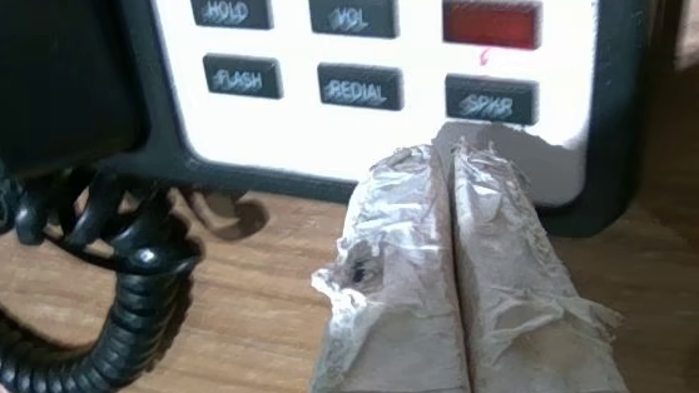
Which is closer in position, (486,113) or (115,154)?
(486,113)

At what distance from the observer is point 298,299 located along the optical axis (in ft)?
0.66

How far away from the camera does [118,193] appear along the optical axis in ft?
0.58

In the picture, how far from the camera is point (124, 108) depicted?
0.16 m

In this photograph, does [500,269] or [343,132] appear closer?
[500,269]

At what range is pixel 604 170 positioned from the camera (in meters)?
0.13

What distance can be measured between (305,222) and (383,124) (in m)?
0.06

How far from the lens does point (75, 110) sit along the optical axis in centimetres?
15.2

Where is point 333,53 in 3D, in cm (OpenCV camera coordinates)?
(-0.3, -2.4, 13.6)

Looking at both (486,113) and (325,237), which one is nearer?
(486,113)

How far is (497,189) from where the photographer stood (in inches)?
4.51

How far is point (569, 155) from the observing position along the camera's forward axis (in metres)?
0.13

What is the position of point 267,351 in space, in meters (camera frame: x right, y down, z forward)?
(-0.022, 0.041, 0.213)

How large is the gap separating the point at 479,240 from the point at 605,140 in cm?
3.4

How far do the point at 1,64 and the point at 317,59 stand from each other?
54mm

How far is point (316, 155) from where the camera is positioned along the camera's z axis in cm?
14.9

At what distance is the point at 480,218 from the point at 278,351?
0.377ft

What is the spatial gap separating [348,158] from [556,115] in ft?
0.13

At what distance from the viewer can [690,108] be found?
0.15 metres

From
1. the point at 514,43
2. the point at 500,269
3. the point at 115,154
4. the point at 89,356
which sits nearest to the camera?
the point at 500,269

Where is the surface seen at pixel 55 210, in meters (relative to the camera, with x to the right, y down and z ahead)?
(-0.063, 0.003, 0.174)

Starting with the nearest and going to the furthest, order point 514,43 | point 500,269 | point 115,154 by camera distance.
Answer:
point 500,269
point 514,43
point 115,154

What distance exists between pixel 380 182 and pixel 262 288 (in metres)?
0.09
